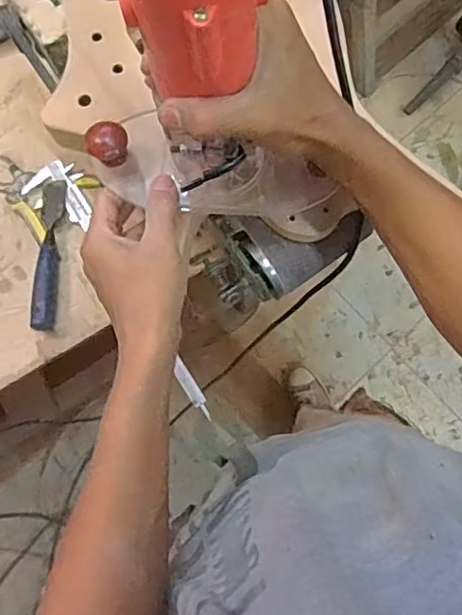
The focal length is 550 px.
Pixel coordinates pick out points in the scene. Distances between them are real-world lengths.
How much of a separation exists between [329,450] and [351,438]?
23 mm

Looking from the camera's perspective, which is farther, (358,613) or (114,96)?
(114,96)

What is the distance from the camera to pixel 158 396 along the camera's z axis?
15.37 inches

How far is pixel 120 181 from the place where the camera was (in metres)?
0.45

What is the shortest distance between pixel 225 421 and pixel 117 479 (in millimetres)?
1044

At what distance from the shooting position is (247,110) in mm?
310

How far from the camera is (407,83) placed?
1.57 metres

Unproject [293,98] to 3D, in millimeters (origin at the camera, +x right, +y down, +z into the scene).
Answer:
(37, -125, 322)

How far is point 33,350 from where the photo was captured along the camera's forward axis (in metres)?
0.73

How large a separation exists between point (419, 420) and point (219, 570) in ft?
3.56

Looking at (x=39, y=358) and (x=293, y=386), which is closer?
(x=39, y=358)

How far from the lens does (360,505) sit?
37.8cm

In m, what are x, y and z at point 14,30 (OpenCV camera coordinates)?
(-0.216, -0.278, 0.552)

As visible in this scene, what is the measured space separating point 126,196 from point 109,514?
0.23 m

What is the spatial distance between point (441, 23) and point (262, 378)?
115.7cm

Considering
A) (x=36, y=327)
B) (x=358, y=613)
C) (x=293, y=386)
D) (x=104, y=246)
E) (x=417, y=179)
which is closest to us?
(x=358, y=613)

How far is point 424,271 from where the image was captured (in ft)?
1.19

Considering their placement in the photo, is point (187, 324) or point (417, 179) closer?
point (417, 179)

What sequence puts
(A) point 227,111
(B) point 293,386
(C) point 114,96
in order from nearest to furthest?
(A) point 227,111, (C) point 114,96, (B) point 293,386

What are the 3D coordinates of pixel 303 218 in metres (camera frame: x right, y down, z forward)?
(0.061, -0.074, 0.454)

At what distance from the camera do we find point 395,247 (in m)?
0.37

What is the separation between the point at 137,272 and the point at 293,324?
41.02 inches

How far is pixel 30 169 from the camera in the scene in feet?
2.61
